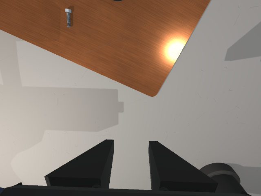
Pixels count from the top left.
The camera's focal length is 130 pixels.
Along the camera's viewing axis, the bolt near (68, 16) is 0.196 metres out.
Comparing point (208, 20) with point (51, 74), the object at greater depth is point (51, 74).
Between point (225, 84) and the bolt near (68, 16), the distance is 0.279 metres.
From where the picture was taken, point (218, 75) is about 0.229 metres away.
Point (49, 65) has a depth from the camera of 0.232 metres.
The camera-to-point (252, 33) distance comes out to 0.203 metres.
